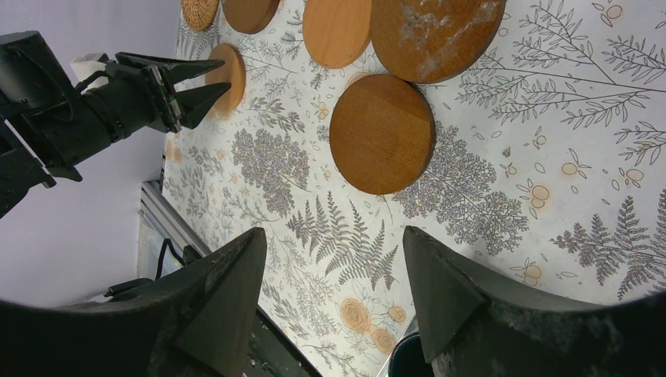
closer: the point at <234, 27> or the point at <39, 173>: The point at <39, 173>
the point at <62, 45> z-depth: 50.9 cm
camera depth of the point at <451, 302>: 8.7 cm
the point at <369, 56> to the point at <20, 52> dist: 30.0 cm
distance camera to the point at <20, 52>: 28.5 cm
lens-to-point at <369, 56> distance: 31.6 cm
